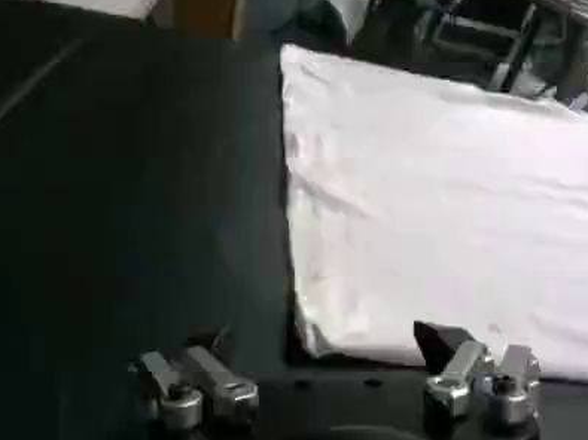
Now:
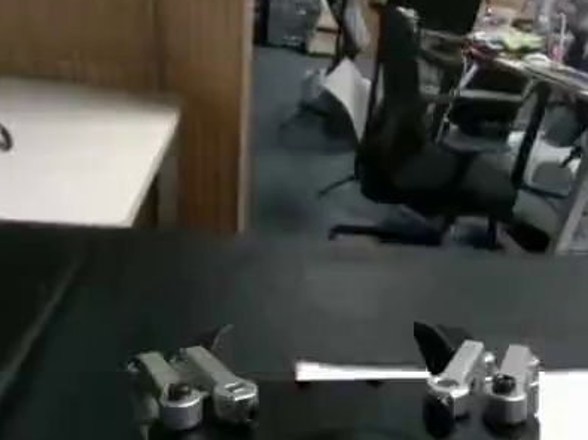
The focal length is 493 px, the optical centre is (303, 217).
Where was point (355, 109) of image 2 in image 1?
[349, 19]
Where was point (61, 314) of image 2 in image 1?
[74, 53]
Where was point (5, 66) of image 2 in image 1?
out of view
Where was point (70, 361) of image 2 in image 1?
[84, 80]
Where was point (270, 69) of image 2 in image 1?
out of view
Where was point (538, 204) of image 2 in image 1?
hidden
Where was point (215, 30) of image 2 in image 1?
out of view
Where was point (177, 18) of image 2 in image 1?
out of view
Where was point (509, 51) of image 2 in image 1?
out of view
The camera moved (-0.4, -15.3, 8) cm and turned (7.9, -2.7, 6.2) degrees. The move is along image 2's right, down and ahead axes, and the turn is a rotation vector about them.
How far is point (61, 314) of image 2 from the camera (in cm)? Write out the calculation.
Match in image 1: (74, 53)
Lens distortion: small
Corrected for the turn = (74, 53) rotated by (-7.9, 2.7, -6.2) degrees = (96, 151)
Shift in y = 151 − 314 = -163 px
Pixels from centre = 151 − 217 = -66 px
Depth = (focal length × move down − pixels from centre × move ahead) / shift = (493 × (-15.3) − (-66) × 8) / (-163) = (-7542.9 − (-528)) / (-163) = -7014.9 / (-163) = 43.0 cm
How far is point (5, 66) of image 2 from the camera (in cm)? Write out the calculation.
Match in image 1: out of view, so can't triangulate
Estimated depth ≈ 115.6 cm
